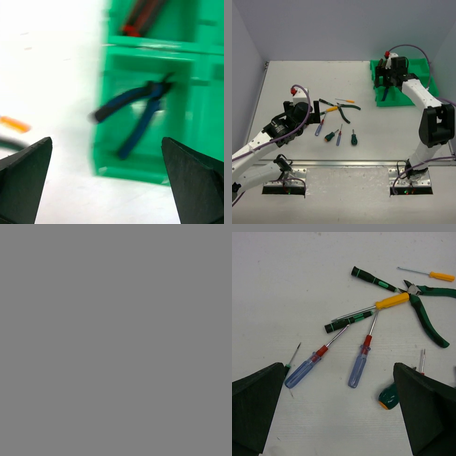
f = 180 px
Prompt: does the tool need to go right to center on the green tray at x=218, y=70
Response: yes

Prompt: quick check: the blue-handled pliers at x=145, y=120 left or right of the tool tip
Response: right

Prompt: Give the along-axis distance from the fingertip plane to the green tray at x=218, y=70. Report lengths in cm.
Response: about 11.8 cm

